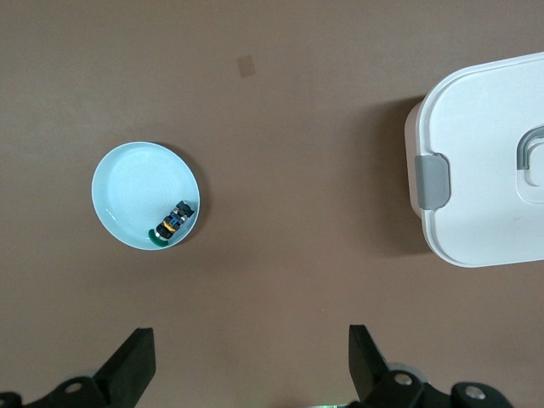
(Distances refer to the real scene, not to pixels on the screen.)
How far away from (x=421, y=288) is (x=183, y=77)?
0.538 meters

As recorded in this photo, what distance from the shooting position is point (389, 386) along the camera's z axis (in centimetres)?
10.1

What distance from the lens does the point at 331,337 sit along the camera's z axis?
2.012 ft

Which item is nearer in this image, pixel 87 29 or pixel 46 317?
pixel 87 29

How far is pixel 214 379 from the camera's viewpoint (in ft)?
2.136

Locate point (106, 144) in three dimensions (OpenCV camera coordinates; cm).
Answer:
(-28.4, -10.8, 55.4)

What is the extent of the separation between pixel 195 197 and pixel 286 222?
15.8 cm

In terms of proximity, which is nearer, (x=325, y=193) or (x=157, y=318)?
(x=325, y=193)

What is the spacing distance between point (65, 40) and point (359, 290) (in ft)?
2.103

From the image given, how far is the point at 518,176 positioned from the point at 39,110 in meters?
0.709

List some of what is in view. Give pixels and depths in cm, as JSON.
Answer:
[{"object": "plate", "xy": [135, 183], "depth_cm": 56.5}, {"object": "box", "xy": [488, 161], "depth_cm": 37.4}, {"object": "switch", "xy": [172, 223], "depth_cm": 53.8}]

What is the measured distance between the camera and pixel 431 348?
0.606 metres

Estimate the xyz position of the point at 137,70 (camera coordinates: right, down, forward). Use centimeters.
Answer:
(-22.0, -22.0, 52.3)

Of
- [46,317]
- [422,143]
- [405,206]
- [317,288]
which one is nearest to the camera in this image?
[422,143]

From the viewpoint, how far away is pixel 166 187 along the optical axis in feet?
1.843

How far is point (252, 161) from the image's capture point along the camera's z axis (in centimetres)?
54.6

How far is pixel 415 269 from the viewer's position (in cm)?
57.2

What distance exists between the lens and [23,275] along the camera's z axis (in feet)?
2.043
